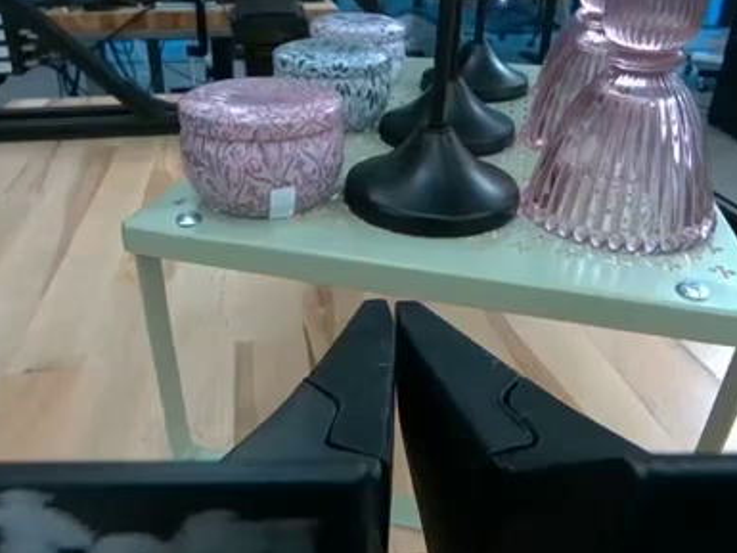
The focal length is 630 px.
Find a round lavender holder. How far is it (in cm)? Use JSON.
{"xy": [261, 127], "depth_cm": 21.3}
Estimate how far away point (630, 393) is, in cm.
34.7
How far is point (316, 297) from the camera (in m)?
0.43
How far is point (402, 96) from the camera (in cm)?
38.2
